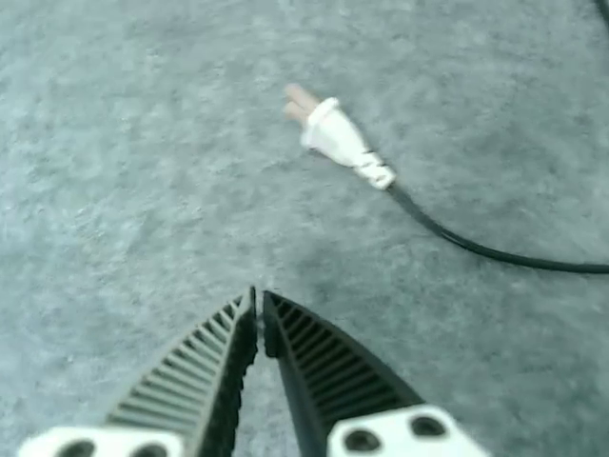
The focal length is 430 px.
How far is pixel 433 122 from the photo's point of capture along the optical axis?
6.62 inches

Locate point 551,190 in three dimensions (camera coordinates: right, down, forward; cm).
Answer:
(9.3, -1.2, 15.8)

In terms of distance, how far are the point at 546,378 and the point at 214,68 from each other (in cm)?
16.9

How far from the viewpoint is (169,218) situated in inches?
6.60

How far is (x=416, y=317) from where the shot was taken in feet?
0.496

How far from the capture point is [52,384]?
158 millimetres

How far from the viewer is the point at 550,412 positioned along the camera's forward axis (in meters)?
0.141

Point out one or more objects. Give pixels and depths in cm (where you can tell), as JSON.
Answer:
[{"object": "thin black cord", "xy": [476, 249]}, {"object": "grey carpet", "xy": [115, 143], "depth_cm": 17.8}, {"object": "white two-prong plug", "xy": [335, 137], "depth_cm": 15.3}]

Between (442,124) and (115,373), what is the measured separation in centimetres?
15.3

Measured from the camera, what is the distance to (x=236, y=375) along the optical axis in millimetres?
102

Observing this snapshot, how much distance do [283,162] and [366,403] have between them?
106 millimetres

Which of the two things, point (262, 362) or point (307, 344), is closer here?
point (307, 344)

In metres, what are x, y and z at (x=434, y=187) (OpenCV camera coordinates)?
(0.052, -0.014, 0.162)

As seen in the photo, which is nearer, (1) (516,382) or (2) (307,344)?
(2) (307,344)

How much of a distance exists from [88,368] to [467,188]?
0.153 meters

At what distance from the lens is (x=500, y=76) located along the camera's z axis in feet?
0.558

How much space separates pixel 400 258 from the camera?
0.513 feet
